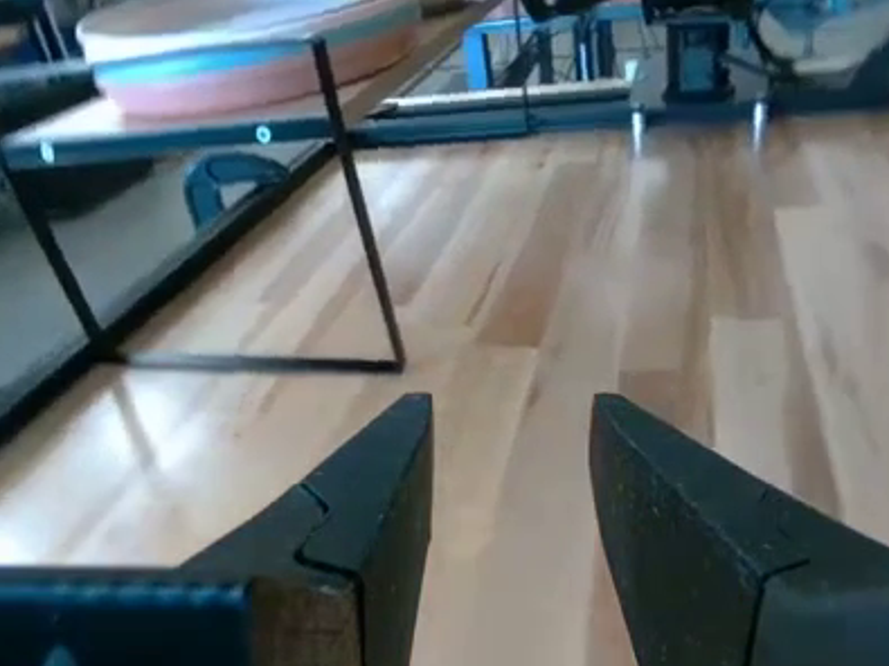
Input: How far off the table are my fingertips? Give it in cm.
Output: 15.4
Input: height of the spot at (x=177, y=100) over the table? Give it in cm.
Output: 15.9
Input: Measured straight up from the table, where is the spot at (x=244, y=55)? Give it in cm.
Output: 17.7
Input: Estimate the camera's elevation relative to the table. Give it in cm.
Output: 22.5
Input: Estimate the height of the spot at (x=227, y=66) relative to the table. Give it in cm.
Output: 17.3
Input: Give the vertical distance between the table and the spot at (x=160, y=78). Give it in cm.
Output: 17.2
